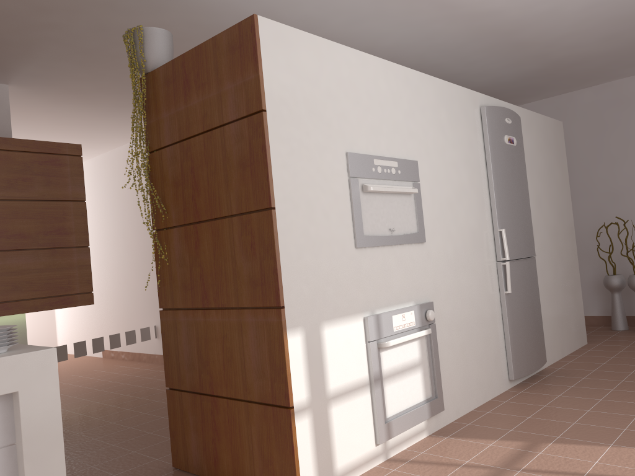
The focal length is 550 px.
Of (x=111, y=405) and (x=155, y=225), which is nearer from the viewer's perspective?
(x=155, y=225)

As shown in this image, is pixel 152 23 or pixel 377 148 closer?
pixel 377 148

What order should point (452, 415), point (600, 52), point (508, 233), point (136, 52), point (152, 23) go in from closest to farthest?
point (136, 52) < point (452, 415) < point (152, 23) < point (508, 233) < point (600, 52)

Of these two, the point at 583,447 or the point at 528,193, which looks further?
the point at 528,193

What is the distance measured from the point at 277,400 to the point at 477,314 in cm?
166

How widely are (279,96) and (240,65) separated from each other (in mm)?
208

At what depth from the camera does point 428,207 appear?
122 inches

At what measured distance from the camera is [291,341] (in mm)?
2220

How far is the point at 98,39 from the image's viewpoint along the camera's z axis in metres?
3.49

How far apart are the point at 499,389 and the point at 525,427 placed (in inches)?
26.9

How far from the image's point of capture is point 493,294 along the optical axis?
3.61 metres

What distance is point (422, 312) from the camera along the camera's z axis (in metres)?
2.91

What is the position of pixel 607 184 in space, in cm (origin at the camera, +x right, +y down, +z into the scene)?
(299, -55, 568)

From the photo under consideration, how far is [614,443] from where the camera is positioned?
100 inches

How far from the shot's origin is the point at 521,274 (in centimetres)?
381

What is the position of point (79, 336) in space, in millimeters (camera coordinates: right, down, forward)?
(-3174, 1308, 7321)

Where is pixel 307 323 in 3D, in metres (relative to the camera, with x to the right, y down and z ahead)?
(-0.04, 0.36, 2.30)

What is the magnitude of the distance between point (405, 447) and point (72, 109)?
4.01 metres

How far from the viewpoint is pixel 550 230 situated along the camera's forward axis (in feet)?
14.7

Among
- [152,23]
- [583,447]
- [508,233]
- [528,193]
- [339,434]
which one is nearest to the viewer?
[339,434]

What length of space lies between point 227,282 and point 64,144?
7.66ft

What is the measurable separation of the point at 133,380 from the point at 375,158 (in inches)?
142

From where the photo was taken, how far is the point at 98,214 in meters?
6.82
